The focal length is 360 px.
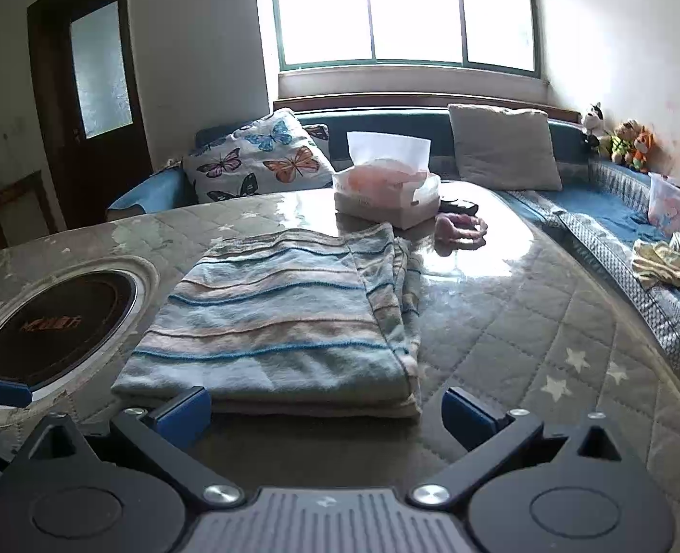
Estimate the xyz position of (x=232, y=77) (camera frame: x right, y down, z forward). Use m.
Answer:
(-0.591, -1.132, 1.733)

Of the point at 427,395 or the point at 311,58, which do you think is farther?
the point at 311,58

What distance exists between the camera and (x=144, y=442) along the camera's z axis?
67 millimetres

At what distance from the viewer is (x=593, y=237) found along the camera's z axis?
3.675 ft

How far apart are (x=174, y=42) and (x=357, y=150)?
188.4cm

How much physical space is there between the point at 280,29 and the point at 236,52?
0.786 meters

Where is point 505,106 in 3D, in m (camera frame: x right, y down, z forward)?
(1.152, -1.198, 2.107)

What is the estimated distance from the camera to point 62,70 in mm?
1677

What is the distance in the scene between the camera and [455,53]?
2.262 m

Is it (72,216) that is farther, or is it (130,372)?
(72,216)

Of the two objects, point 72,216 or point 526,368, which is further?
point 72,216

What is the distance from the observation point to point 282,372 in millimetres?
201

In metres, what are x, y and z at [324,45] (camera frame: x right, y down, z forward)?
(-0.097, -1.719, 2.258)

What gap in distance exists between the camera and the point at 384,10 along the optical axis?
2.120 m

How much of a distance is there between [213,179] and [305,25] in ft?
5.315

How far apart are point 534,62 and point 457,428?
10.438 feet

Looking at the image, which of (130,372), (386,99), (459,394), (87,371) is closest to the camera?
(459,394)

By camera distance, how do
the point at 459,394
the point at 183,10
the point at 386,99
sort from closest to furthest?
the point at 459,394 < the point at 183,10 < the point at 386,99

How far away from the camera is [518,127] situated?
160.1 centimetres

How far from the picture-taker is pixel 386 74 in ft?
7.328

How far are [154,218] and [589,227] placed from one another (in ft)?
4.857

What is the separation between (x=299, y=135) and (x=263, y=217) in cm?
124.3

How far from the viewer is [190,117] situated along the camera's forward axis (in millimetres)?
1809
